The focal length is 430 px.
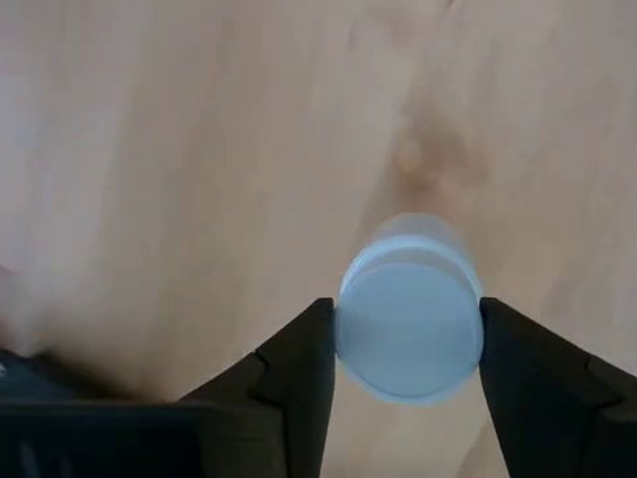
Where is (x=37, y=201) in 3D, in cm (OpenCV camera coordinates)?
(-15.6, -2.1, 25.2)

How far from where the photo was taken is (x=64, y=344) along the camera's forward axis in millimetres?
264

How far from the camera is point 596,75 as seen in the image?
0.170 meters

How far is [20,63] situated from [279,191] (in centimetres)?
15.7

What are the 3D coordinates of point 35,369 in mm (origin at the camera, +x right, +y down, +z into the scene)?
(-157, 73, 250)

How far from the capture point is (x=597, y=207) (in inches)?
6.97

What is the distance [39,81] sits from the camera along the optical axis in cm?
23.9

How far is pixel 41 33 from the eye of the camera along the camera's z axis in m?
0.234

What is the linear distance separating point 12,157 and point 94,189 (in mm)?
54

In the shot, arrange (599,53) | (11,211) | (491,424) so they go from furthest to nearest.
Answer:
(11,211), (491,424), (599,53)

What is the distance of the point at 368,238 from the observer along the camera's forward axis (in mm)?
206

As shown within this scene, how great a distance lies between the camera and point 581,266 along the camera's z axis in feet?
0.599

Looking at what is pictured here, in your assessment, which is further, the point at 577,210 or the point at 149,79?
the point at 149,79

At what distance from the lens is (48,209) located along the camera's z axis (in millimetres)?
251

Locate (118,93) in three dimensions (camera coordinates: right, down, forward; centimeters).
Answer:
(-10.2, -7.4, 22.8)

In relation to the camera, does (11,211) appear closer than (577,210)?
No

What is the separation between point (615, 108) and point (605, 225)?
0.049 m

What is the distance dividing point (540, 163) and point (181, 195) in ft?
0.574

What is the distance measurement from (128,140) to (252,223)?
0.080 meters

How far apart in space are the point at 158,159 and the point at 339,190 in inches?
3.79

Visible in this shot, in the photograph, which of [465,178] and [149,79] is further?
[149,79]

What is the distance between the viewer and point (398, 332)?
9.8cm

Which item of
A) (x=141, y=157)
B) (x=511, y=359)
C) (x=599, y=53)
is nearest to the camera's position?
(x=511, y=359)
